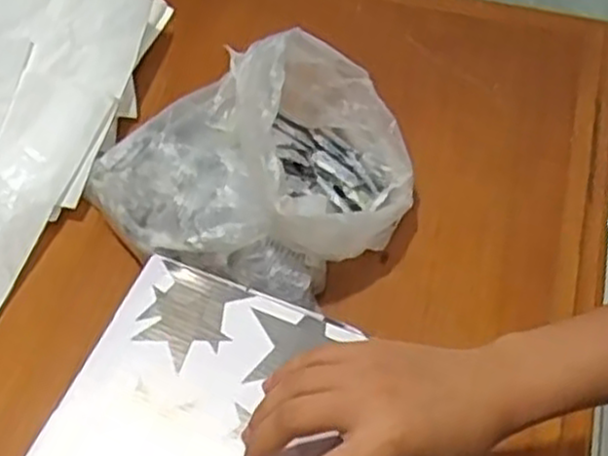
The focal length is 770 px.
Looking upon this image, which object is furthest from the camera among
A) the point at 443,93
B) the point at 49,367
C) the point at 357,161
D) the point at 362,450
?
the point at 443,93

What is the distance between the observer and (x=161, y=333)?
0.437 m

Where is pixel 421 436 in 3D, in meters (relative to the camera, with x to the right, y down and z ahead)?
(0.055, 0.098, 0.365)

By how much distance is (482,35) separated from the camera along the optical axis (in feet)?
2.315

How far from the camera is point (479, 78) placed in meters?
0.678

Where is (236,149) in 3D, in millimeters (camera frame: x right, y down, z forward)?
(-47, -55, 538)

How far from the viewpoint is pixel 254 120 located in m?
0.502

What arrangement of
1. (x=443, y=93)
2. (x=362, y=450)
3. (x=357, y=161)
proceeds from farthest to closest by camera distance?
(x=443, y=93)
(x=357, y=161)
(x=362, y=450)

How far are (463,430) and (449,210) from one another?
0.853 feet

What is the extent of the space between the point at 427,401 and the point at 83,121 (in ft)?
1.243

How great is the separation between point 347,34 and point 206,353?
1.268 ft

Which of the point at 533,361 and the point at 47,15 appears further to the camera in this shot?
the point at 47,15

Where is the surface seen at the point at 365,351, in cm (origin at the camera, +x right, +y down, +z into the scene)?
(3.2, 6.4, 40.4)

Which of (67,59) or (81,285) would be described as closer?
(81,285)

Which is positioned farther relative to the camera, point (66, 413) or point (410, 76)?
point (410, 76)

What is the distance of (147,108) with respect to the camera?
66.2 cm

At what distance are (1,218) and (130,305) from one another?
0.193 metres

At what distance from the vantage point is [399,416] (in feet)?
1.200

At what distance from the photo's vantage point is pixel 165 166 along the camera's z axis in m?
0.536

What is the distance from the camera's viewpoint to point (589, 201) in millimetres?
608

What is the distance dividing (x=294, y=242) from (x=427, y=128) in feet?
0.620

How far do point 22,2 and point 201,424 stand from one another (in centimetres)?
45.1

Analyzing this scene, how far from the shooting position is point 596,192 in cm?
61.3
